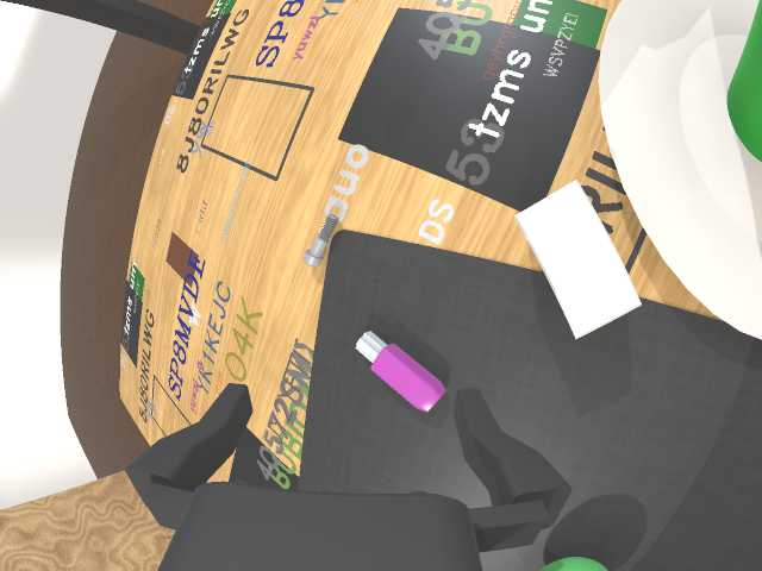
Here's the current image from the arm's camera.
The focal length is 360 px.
the plug located at (x=401, y=371) left/right of gripper = right
the block located at (x=579, y=259) depth estimate = 11.9 centimetres
side offset from the jaws to the block located at (x=579, y=259) = right 8.3 centimetres
wrist frame vert delta from the gripper axis to the block located at (x=579, y=259) = up 4.5 centimetres
the bolt located at (x=320, y=242) L-R distance from jaws = left 2.7 centimetres
claw alignment to point (x=380, y=483) = right 1.0 centimetres; down 12.0 centimetres
